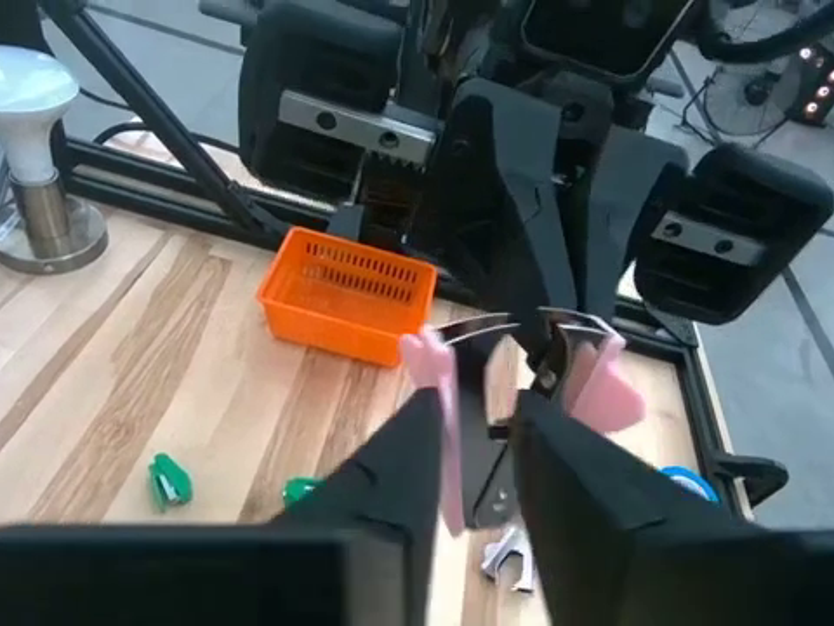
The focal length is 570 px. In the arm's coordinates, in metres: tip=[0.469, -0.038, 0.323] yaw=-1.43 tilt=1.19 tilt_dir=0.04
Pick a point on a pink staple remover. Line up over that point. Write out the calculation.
Pink staple remover: pixel (607, 386)
Spot straight below the gripper: (460, 445)
Offset right in the picture ≈ 0.030 m
Offset up in the picture ≈ 0.011 m
Picture right, in the arm's axes = (cos(yaw), sin(yaw)) = (cos(-1.43), sin(-1.43)) = (0.140, -0.990)
Picture up, in the arm's axes = (-sin(yaw), cos(yaw)) = (0.990, 0.140)
Move = offset right × picture right + offset up × picture up = 0.030 × (0.140, -0.990) + 0.011 × (0.990, 0.140) = (0.015, -0.028) m
Goal = tip + move = (0.469, -0.038) + (0.015, -0.028) = (0.484, -0.066) m
Distance to move = √(0.015² + (-0.028)²) = 0.032 m
Lined up already (within 0.02 m)? 0.032 ≥ 0.02, so no
